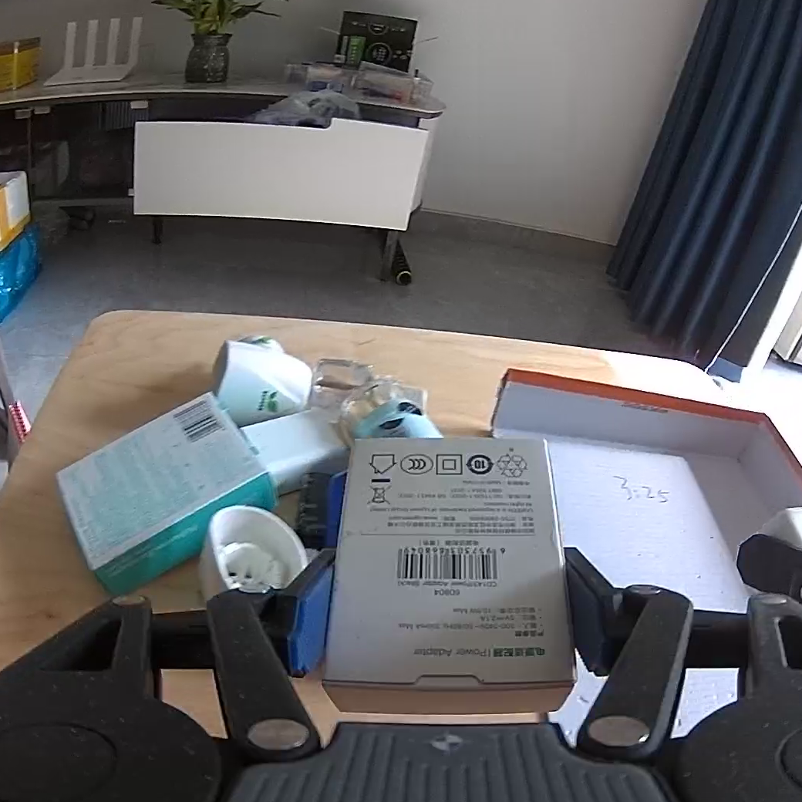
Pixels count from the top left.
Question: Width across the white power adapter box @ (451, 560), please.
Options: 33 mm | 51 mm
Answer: 51 mm

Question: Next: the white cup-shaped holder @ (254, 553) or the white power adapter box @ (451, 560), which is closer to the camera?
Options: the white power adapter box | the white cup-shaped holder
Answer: the white power adapter box

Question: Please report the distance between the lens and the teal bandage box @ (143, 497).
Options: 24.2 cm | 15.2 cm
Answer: 24.2 cm

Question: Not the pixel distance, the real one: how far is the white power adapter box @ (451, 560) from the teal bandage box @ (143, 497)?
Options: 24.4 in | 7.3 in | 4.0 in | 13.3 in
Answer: 7.3 in

